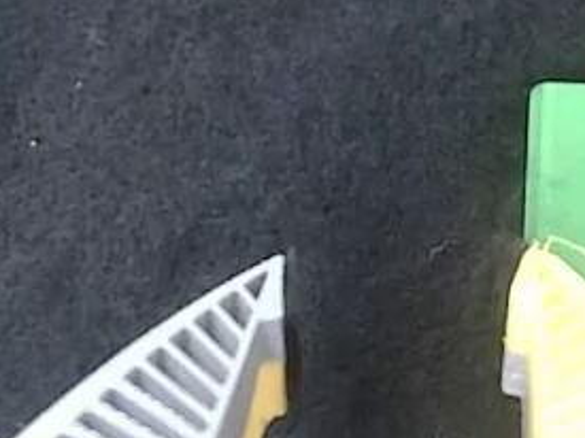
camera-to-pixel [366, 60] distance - 13.6 centimeters
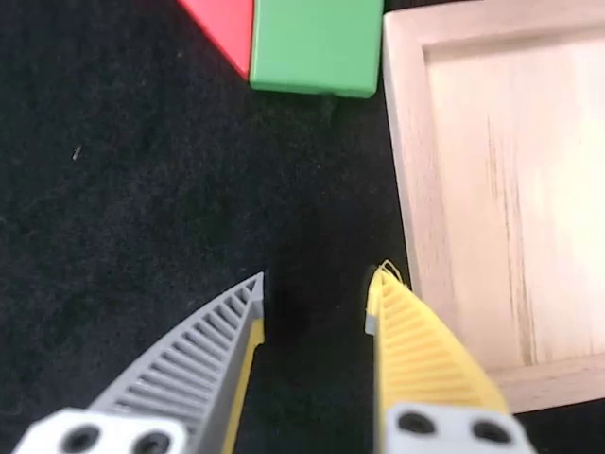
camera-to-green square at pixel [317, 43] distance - 11.6 centimeters
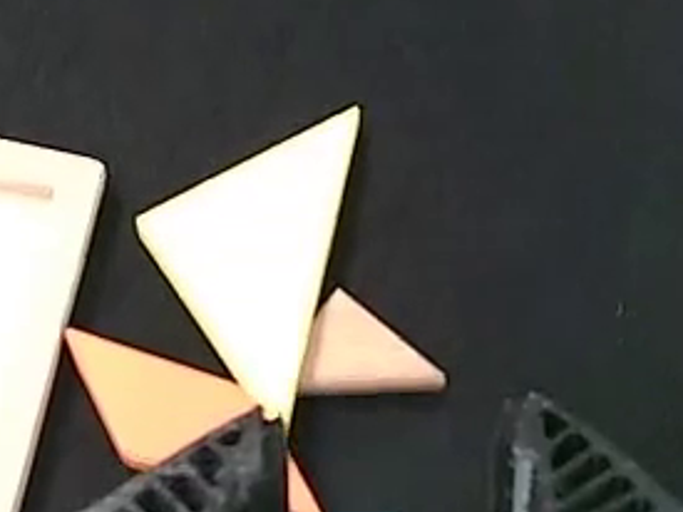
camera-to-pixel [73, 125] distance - 28.6 centimeters
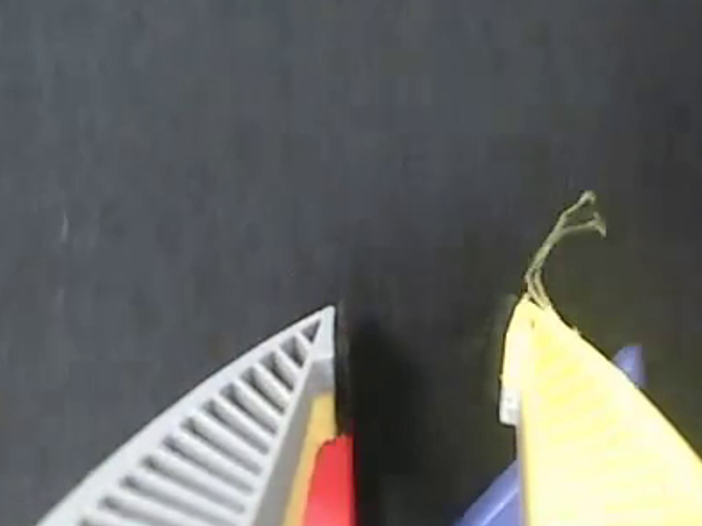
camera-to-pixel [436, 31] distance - 12.7 centimeters
